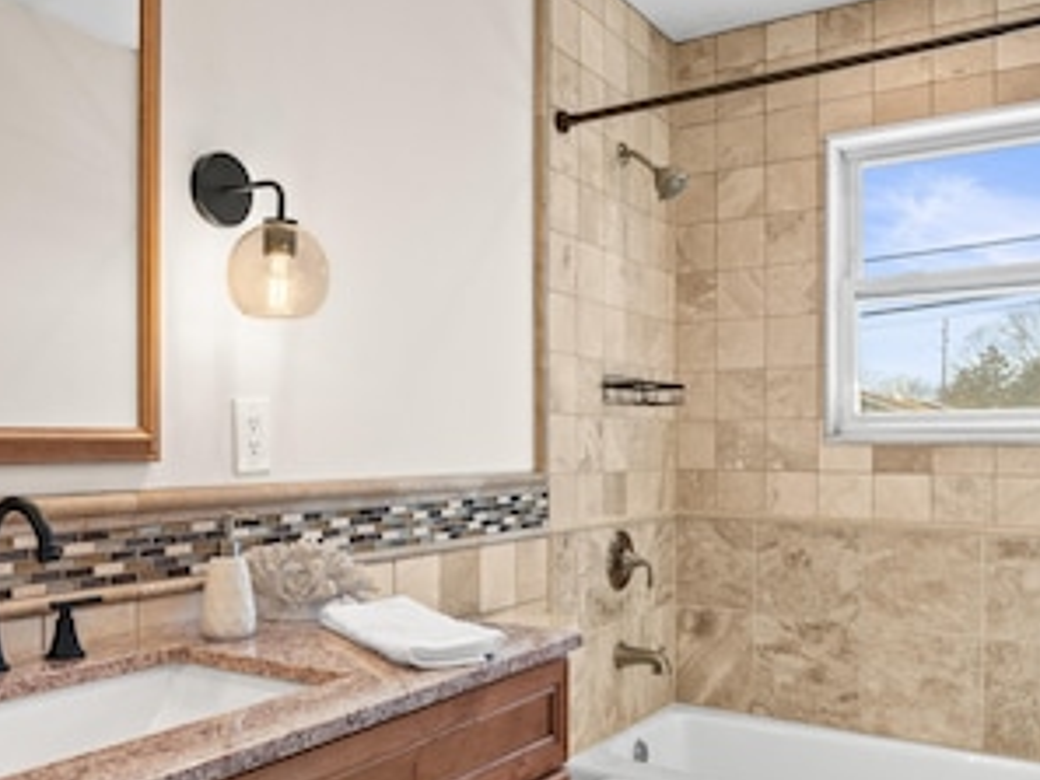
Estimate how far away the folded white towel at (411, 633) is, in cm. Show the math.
Edge pixels: (328, 604), (491, 660)
Physical size ≈ 25.4 cm
Size in the image = sqrt((491 - 328)^2 + (660 - 604)^2) = 172 px
Focal length ≈ 1000 px
Depth = focal length * physical size / size in the image = 1000 * 25.4 / 172 = 147.7 cm
